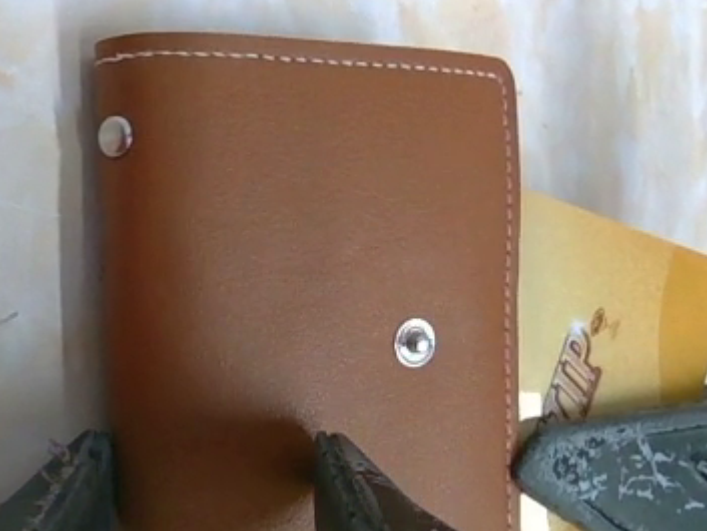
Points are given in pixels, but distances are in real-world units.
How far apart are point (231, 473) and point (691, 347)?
0.333 ft

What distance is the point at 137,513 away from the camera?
0.138 meters

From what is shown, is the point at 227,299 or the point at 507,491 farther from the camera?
the point at 507,491

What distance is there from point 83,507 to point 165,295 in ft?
0.129

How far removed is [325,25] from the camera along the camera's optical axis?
0.189 m

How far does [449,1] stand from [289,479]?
129 mm

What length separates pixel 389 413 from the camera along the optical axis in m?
0.158

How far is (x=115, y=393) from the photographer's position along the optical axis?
5.50 inches

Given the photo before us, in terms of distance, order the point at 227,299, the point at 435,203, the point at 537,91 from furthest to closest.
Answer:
1. the point at 537,91
2. the point at 435,203
3. the point at 227,299

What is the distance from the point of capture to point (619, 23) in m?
0.290

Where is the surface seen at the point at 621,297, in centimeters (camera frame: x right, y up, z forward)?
(5.2, -0.7, 18.3)

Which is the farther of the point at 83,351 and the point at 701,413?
the point at 701,413

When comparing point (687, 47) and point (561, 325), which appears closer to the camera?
point (561, 325)

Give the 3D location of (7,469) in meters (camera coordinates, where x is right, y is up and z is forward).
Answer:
(-0.057, -0.033, 0.133)

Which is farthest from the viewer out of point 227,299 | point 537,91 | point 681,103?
point 681,103

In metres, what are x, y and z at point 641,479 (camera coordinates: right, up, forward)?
(0.056, -0.042, 0.178)

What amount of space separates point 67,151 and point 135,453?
2.04 inches

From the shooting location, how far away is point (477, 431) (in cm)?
17.0

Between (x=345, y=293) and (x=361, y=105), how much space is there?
3.2cm

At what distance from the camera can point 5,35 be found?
0.435ft

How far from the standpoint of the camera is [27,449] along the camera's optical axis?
0.136 m

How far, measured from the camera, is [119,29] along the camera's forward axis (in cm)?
14.9

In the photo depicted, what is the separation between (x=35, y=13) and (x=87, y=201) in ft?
0.103
